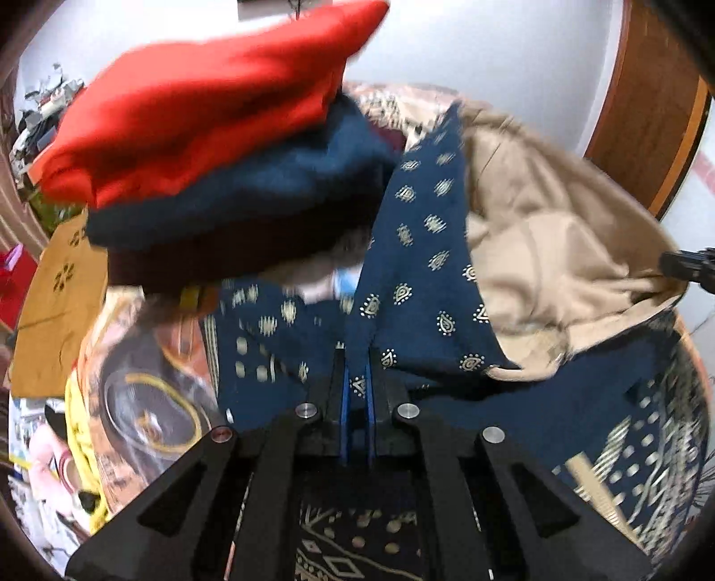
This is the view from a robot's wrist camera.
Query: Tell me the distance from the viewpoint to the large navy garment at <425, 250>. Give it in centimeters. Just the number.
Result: 11.2
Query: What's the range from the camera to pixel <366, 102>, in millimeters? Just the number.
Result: 463
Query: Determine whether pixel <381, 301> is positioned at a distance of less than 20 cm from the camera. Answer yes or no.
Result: Yes.
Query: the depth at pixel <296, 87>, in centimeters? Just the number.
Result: 11.4
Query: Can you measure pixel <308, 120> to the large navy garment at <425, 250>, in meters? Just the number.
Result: 0.095
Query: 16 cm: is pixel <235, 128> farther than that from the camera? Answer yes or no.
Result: No.
